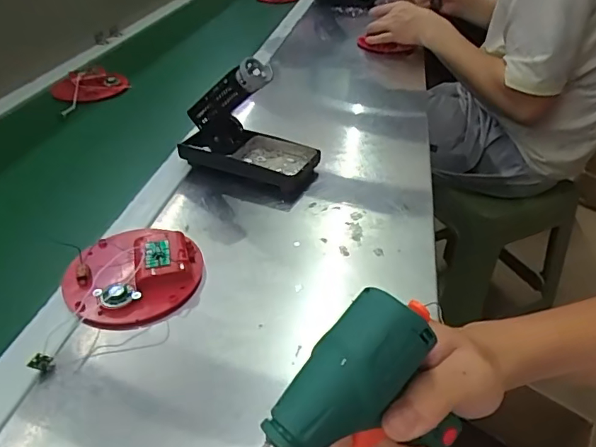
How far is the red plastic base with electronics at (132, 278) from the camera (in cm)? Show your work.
Endpoints: (63, 299), (202, 255)
Real size ≈ 13.2 cm
Size in pixels = √((202 − 63)² + (299 − 255)²) = 146 px
Focal length ≈ 480 px
Distance from the camera = focal length × real size ÷ size in pixels = 480 × 13.2 ÷ 146 = 43.4 cm
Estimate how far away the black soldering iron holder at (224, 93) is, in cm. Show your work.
Endpoints: (194, 124), (267, 64)
Real size ≈ 11.0 cm
Size in pixels = √((267 − 194)² + (124 − 64)²) = 94 px
Distance from the camera = focal length × real size ÷ size in pixels = 480 × 11.0 ÷ 94 = 56.2 cm
